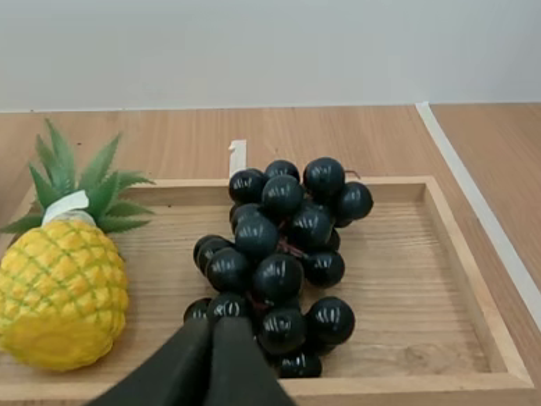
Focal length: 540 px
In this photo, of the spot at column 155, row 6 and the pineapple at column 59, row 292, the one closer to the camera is the pineapple at column 59, row 292.
